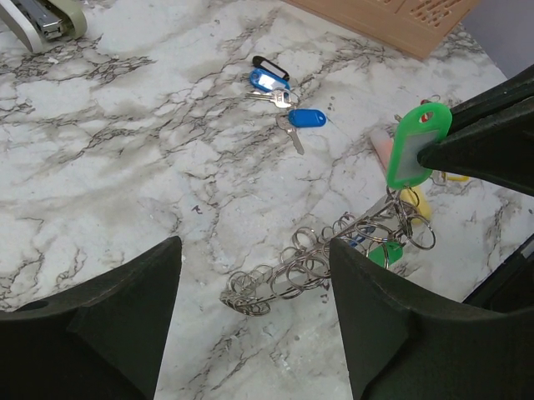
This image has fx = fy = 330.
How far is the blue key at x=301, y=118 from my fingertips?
0.247 metres.
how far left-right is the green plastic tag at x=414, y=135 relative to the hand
Right by 0.066 metres.
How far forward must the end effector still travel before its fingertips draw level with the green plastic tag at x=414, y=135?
0.026 metres.
